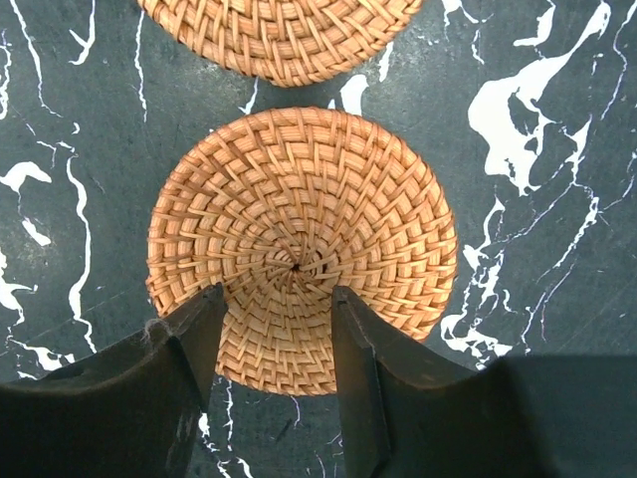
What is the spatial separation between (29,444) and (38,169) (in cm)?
12.1

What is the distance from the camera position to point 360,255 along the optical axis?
0.149 metres

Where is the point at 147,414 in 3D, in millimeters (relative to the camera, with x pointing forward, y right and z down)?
(70, -29, 29)

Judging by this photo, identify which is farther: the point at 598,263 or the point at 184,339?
the point at 598,263

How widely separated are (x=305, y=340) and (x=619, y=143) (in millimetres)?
125

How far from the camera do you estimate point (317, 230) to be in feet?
0.476

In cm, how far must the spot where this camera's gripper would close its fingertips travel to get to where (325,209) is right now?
3.4

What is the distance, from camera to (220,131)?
0.133 metres

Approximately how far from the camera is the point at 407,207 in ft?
0.470

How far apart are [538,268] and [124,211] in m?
0.148

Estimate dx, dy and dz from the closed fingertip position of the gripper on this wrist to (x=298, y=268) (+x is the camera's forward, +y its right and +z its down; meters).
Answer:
(0.001, 0.008, -0.009)

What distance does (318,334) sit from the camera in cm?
15.9

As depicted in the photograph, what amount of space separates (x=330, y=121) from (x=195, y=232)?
57 mm

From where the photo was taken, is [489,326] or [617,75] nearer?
[617,75]

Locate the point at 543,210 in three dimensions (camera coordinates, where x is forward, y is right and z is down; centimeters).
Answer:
(15.2, 7.8, -1.0)

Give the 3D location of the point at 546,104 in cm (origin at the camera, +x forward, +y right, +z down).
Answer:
(14.0, 7.2, -4.3)

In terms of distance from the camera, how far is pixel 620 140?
0.145 m

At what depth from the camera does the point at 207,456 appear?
0.184 metres

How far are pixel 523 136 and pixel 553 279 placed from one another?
5.5cm

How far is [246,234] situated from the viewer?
0.145 m

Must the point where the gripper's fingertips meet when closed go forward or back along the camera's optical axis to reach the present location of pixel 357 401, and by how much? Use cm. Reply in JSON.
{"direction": "back", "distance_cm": 6.6}

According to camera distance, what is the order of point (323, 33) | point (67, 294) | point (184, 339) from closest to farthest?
1. point (184, 339)
2. point (323, 33)
3. point (67, 294)

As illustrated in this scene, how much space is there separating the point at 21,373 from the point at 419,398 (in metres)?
0.180

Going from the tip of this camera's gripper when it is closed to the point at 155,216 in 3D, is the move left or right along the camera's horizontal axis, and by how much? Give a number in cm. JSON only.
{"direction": "left", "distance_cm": 3.8}

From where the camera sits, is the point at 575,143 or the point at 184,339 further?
the point at 575,143

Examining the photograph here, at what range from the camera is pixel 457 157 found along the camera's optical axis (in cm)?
14.4

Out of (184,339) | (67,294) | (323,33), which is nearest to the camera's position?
(184,339)
